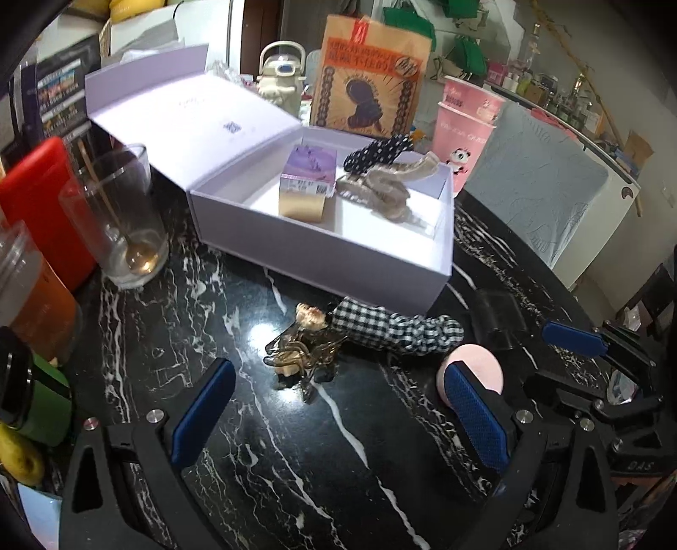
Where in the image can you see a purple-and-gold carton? [309, 182]
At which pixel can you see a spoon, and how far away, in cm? [141, 259], 17.5 cm
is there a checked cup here no
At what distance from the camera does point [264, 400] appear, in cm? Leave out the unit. 15.1
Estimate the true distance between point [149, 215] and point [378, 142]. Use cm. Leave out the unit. 23.0
